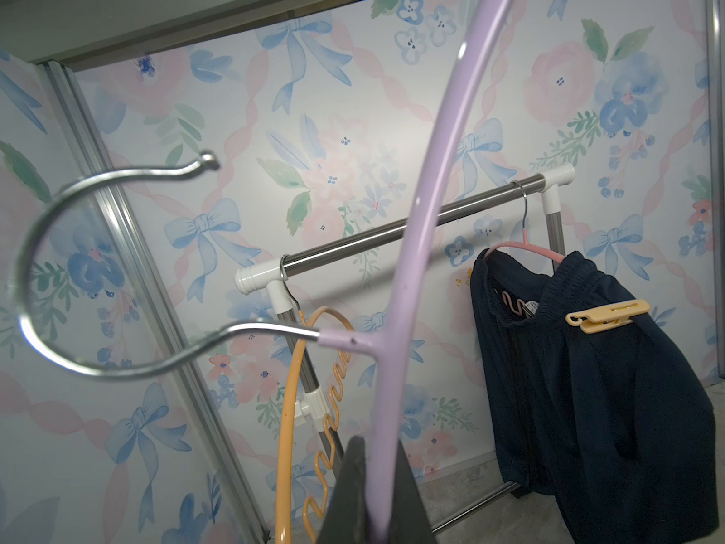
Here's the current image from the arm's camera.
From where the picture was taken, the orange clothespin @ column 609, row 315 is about 26.7 centimetres away.
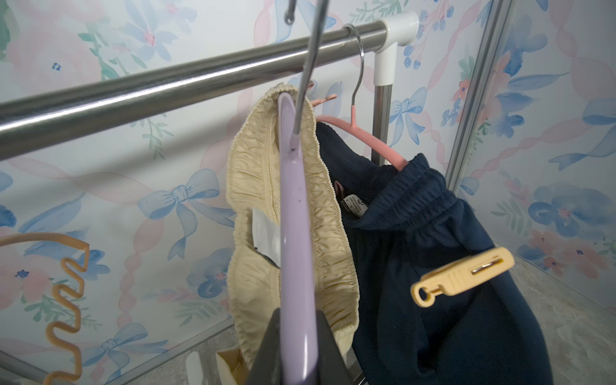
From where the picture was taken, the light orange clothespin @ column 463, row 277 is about 13.3 centimetres away.
